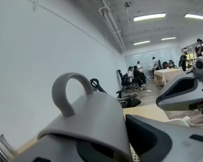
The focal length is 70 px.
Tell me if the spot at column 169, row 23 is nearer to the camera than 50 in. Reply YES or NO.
NO
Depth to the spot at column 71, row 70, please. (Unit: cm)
110 cm
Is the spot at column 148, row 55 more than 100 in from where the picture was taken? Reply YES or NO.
YES
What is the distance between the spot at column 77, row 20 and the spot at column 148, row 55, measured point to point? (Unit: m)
5.19 m
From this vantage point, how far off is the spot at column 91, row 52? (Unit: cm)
171 cm
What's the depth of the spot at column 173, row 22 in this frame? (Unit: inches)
92 in
